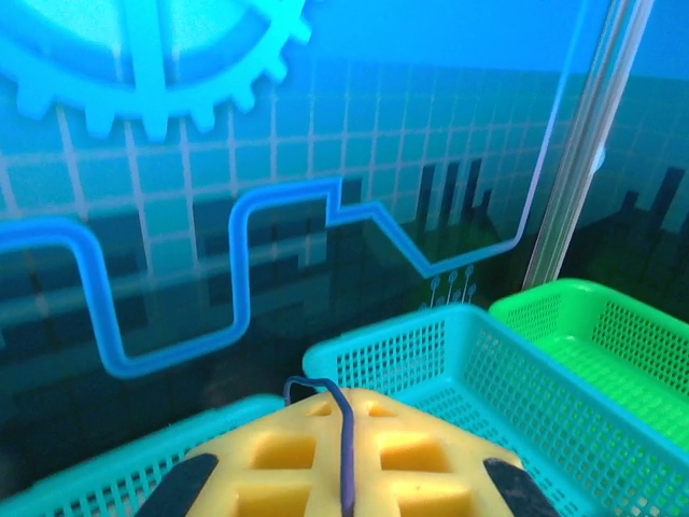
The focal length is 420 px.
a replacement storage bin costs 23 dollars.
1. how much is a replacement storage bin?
it costs 23 dollars.
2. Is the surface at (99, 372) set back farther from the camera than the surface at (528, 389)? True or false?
false
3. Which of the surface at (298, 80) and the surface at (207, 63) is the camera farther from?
surface at (298, 80)
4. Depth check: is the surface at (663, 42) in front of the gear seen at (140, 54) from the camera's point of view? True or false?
false
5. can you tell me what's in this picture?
a robot gripper is pointed at some plastic baskets in front of a blue wall decorated with a gear and a skyline.
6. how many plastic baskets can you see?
there are three baskets.
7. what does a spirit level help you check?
it helps you check whether a surface is level or upright.
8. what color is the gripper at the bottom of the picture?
yellow
